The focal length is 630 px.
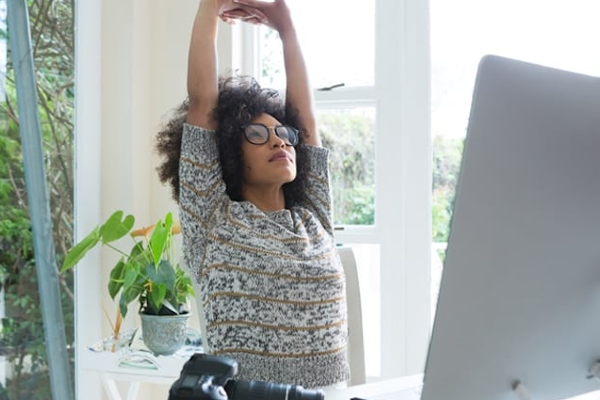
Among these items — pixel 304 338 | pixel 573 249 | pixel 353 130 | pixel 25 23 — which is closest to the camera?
pixel 573 249

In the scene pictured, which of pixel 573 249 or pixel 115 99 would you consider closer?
pixel 573 249

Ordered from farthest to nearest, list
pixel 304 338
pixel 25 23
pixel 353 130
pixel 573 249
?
1. pixel 353 130
2. pixel 25 23
3. pixel 304 338
4. pixel 573 249

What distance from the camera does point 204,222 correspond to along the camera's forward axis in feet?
4.82

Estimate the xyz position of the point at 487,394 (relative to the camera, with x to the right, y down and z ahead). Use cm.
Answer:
(19, 19, 62)

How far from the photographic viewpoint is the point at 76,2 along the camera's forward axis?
2231mm

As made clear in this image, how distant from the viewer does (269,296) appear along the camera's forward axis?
4.49 feet

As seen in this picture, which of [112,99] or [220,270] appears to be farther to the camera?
[112,99]

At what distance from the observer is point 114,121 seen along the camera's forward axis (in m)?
2.32

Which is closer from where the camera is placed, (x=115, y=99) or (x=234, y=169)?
(x=234, y=169)

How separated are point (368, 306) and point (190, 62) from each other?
1.24 meters

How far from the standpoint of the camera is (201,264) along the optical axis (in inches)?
57.2

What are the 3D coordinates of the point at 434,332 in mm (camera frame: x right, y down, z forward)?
(122, 121, 570)

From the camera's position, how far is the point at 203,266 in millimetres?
1431

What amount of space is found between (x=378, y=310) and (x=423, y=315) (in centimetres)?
17

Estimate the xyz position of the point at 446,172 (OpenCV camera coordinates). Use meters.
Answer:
(0.55, -0.10, 2.35)

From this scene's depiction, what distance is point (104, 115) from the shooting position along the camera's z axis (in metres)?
2.33

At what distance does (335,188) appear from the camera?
2.43m

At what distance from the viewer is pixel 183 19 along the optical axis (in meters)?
2.39

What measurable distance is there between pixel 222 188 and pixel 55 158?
0.90 metres

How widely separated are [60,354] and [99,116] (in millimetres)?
851

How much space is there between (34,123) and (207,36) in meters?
0.80

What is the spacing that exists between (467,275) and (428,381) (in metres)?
0.11
